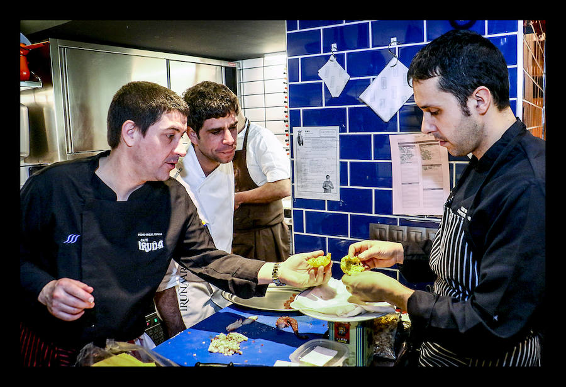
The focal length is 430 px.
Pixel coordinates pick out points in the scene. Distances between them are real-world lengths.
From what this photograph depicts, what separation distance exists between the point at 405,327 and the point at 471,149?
60cm

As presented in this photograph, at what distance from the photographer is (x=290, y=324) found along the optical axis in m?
1.46

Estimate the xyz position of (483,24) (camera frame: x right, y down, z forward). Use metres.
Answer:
(0.75, -0.63, 1.59)

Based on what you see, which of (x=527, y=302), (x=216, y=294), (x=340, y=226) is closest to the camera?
(x=527, y=302)

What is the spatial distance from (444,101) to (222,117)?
1205 millimetres

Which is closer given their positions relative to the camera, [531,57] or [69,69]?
[531,57]

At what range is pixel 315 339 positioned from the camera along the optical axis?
133 centimetres

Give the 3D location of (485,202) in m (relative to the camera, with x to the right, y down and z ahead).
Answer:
(0.52, 0.02, 1.09)

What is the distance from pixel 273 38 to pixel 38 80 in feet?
4.67

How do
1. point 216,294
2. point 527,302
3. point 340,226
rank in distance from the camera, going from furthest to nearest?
point 340,226 → point 216,294 → point 527,302

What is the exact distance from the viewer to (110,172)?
151 cm

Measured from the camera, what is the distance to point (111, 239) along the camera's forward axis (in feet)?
4.76

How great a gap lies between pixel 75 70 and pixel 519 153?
263 cm

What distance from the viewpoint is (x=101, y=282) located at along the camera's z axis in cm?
141

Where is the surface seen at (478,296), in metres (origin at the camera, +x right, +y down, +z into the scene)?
(0.48, 0.25, 1.05)

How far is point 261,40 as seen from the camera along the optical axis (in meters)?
2.78

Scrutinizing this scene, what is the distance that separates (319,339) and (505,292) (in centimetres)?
56

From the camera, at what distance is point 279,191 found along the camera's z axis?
8.64 feet

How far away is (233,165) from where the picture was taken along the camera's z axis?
2746 mm

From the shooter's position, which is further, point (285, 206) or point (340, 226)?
point (285, 206)

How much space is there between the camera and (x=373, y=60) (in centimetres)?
187

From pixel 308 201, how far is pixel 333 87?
0.56m
